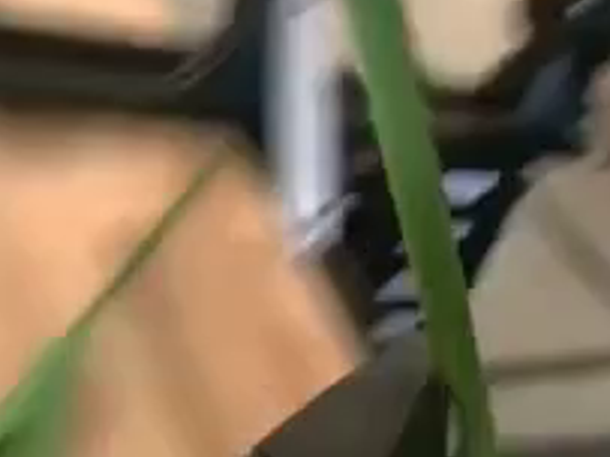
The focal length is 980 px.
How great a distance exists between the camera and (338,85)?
0.552m

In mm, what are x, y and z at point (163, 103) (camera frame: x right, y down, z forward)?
(-75, -70, 572)

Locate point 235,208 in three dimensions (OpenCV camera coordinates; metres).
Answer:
(-0.033, -0.011, 0.530)

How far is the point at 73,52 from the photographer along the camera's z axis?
0.565 metres

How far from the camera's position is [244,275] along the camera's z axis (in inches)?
19.16

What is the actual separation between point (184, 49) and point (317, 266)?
0.175m

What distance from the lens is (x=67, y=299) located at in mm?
435

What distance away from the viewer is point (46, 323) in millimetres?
420

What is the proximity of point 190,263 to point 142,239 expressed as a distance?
2.5cm

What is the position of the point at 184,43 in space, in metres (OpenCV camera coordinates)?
(-0.069, -0.112, 0.611)

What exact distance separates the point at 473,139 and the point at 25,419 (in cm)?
39.4

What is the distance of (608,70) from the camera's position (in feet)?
2.228

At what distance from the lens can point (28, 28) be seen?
0.568 meters

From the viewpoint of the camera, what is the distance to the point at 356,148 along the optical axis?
59.7 centimetres

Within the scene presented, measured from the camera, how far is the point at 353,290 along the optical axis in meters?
0.506
